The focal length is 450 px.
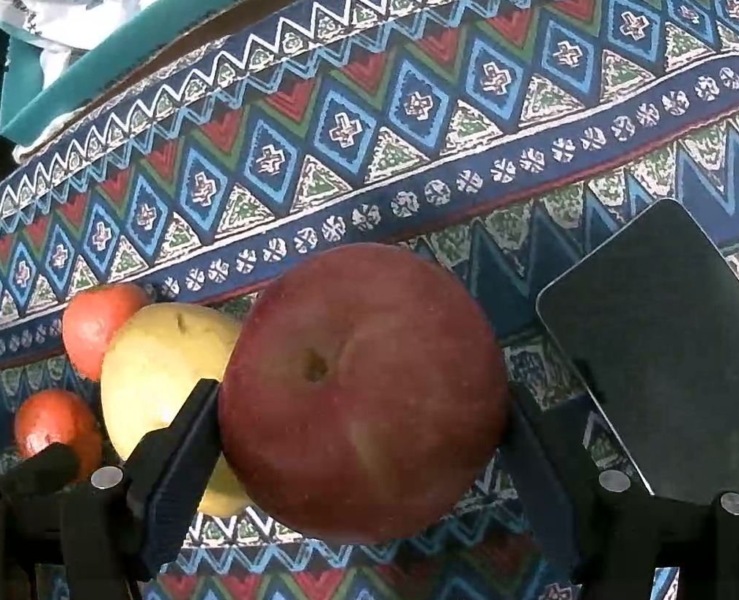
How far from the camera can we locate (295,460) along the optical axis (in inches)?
3.34

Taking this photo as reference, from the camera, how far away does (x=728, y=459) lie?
0.386ft

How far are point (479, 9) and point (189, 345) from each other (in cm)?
18.7

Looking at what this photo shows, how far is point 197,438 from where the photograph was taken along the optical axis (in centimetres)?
9.2

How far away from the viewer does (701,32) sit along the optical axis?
138 mm

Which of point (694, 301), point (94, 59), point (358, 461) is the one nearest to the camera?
point (358, 461)

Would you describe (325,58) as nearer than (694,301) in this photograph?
No

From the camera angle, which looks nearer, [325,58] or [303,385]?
[303,385]

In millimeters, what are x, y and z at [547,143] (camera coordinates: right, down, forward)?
(74, -64, 169)

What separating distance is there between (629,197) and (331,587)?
0.641ft

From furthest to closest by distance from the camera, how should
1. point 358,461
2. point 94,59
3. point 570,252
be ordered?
point 94,59
point 570,252
point 358,461

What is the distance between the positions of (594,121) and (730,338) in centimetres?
10.4

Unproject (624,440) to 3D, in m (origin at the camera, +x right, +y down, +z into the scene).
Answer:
(0.088, 0.050, 0.133)

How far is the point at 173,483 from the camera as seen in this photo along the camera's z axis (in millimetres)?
78

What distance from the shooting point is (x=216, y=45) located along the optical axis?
0.197 meters

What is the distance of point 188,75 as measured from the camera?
0.647ft

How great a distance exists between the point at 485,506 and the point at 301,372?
103 millimetres

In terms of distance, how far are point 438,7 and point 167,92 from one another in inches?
5.58

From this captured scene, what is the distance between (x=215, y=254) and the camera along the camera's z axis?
201 millimetres

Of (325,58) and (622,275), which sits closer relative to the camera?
(622,275)

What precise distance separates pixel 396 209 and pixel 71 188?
190 mm

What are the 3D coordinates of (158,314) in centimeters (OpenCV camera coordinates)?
(-7.2, 0.6, 14.2)

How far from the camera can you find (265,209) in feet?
0.649
